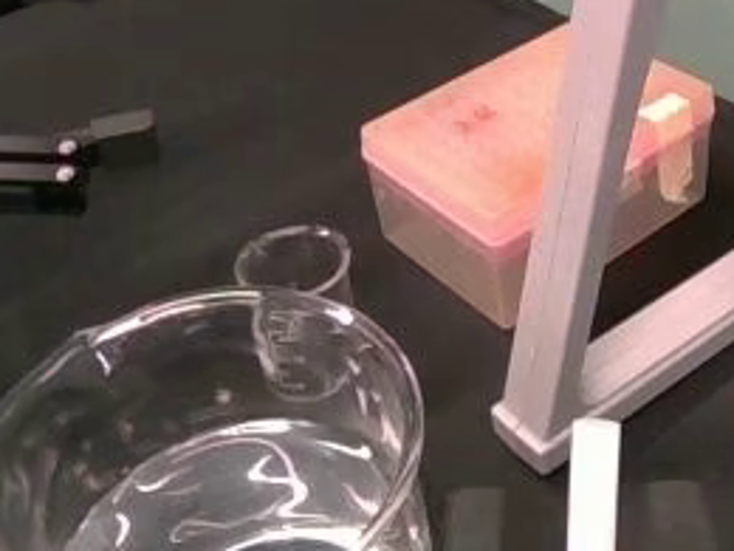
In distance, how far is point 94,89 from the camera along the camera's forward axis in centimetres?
59.0

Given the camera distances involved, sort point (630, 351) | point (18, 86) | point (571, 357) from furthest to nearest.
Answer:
point (18, 86), point (630, 351), point (571, 357)

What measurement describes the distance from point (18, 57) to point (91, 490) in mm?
416

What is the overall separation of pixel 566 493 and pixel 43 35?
0.432 metres

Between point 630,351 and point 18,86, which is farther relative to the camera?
point 18,86

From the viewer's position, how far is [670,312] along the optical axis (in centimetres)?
37.9

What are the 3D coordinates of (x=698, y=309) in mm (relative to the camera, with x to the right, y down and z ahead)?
(115, 12, 379)

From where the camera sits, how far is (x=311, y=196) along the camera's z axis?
0.491 m

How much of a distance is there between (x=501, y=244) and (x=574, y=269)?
0.070 m

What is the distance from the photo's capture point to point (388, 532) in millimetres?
217

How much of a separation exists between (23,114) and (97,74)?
1.70 inches

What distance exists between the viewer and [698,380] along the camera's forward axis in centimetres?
37.7

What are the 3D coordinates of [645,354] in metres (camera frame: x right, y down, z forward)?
(0.093, 0.026, 0.367)

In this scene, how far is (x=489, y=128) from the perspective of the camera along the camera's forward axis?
1.375ft

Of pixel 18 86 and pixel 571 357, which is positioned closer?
pixel 571 357

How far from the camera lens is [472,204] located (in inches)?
15.30

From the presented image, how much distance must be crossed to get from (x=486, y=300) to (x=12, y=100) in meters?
0.309

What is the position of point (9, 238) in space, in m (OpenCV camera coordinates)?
(-0.152, -0.017, 0.502)

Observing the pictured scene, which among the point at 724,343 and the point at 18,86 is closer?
the point at 724,343

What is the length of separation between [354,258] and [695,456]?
0.534ft

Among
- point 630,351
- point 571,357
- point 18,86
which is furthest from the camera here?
point 18,86

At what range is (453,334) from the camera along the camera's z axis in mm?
414

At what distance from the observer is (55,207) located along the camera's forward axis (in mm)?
351
